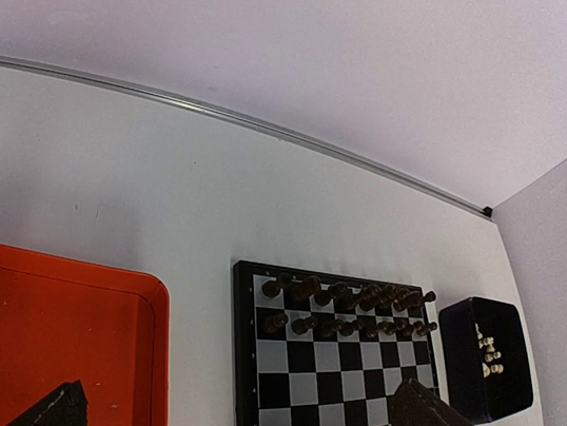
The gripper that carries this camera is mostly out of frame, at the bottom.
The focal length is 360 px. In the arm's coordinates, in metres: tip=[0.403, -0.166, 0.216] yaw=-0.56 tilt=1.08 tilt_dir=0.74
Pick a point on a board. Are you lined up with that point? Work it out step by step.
Board: at (314, 393)
Spot straight below the gripper: (122, 414)
Offset right in the image ≈ 0.173 m
Offset up in the image ≈ 0.026 m
Image right, in the arm's axes = (cos(yaw), sin(yaw)) = (cos(-0.56), sin(-0.56)) = (0.847, -0.531)
Image up, in the arm's axes = (-sin(yaw), cos(yaw)) = (0.531, 0.847)
Move = offset right × image right + offset up × image up = 0.173 × (0.847, -0.531) + 0.026 × (0.531, 0.847) = (0.160, -0.070) m
Goal = tip + move = (0.403, -0.166) + (0.160, -0.070) = (0.563, -0.236) m
Distance to move = √(0.160² + (-0.070)²) = 0.175 m
Lined up (within 0.02 m)? 0.175 ≥ 0.02, so no
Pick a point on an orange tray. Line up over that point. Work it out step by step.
Orange tray: at (12, 322)
Spot straight below the gripper: (122, 414)
Offset right in the image ≈ -0.100 m
Offset up in the image ≈ 0.056 m
Image right, in the arm's axes = (cos(yaw), sin(yaw)) = (cos(-0.56), sin(-0.56)) = (0.847, -0.531)
Image up, in the arm's axes = (-sin(yaw), cos(yaw)) = (0.531, 0.847)
Move = offset right × image right + offset up × image up = -0.100 × (0.847, -0.531) + 0.056 × (0.531, 0.847) = (-0.055, 0.101) m
Goal = tip + move = (0.403, -0.166) + (-0.055, 0.101) = (0.348, -0.065) m
Distance to move = √((-0.055)² + 0.101²) = 0.115 m
Lined up before moving (within 0.02 m)? 0.115 ≥ 0.02, so no
